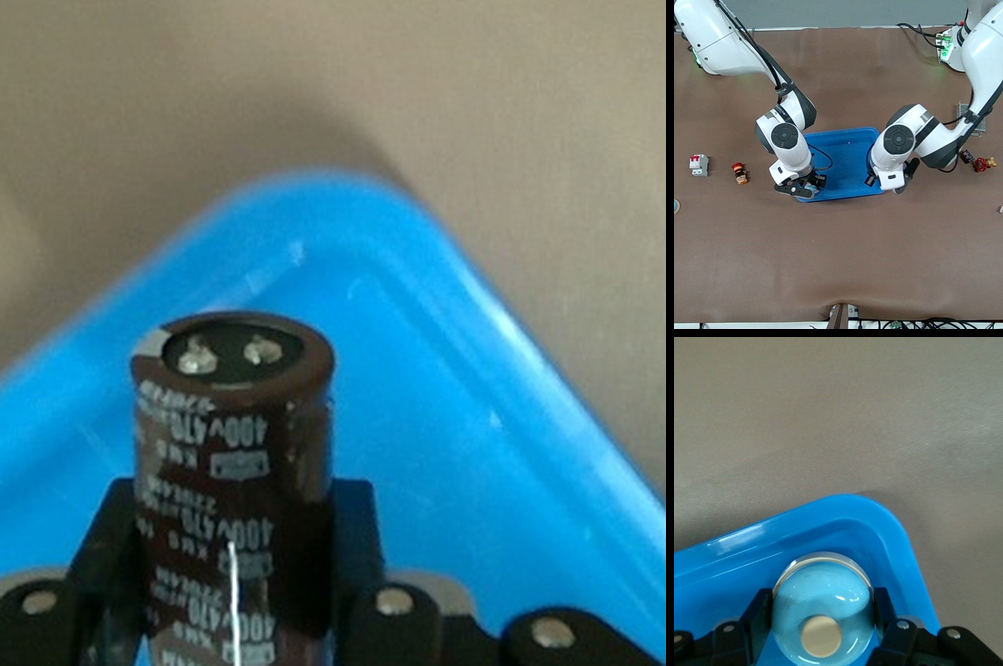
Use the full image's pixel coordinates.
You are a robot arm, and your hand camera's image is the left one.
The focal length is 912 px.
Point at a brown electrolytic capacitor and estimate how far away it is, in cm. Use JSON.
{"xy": [223, 526], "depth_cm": 12.8}
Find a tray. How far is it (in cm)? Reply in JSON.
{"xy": [521, 447], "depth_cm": 23.5}
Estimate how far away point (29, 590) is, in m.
0.120
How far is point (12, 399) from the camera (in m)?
0.217
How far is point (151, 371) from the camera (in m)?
0.129
